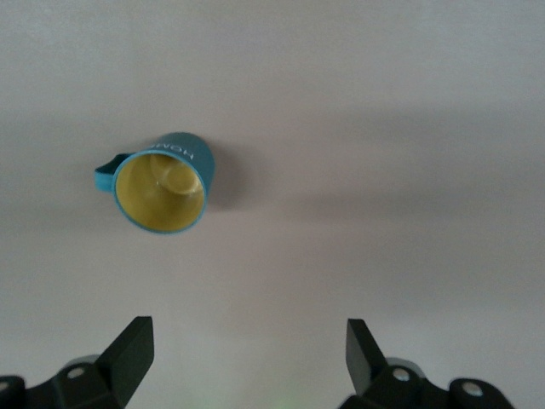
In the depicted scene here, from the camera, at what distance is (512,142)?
38.6cm

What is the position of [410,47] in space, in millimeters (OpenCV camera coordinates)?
(141, -165, 339)

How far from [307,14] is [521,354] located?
0.60m

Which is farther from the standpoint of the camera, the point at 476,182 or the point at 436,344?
the point at 436,344

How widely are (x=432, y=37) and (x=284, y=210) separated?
245 mm

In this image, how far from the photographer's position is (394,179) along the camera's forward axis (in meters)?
0.40

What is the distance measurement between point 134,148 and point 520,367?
68.2cm

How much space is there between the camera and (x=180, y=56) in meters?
0.34

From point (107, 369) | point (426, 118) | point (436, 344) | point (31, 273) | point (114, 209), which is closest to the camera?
point (107, 369)

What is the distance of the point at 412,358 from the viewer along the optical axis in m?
0.53

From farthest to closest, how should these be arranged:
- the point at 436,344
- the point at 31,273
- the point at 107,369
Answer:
1. the point at 436,344
2. the point at 31,273
3. the point at 107,369

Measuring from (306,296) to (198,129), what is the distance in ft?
0.88

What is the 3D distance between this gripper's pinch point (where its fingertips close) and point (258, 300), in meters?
0.31

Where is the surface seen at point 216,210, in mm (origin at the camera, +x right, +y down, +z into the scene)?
(-72, 6, 408)

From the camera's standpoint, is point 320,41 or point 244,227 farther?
point 244,227

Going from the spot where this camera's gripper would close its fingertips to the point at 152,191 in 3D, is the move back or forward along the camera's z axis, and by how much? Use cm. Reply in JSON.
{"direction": "forward", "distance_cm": 20.3}

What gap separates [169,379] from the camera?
0.52m

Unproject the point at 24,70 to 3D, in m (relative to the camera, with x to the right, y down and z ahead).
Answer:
(-0.256, -0.139, 0.334)

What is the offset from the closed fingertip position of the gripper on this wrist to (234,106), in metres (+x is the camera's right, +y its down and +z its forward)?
(-0.033, -0.167, 0.194)

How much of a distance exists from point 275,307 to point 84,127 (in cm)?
33.2

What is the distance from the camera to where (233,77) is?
0.35m

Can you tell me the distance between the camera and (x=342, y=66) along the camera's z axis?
0.34m

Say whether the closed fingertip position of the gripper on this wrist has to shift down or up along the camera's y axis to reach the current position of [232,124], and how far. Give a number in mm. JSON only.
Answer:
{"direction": "up", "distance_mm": 150}

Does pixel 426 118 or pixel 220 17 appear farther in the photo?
pixel 426 118

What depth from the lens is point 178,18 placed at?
321 mm

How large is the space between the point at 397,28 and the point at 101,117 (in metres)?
0.33

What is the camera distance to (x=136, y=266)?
0.44 meters
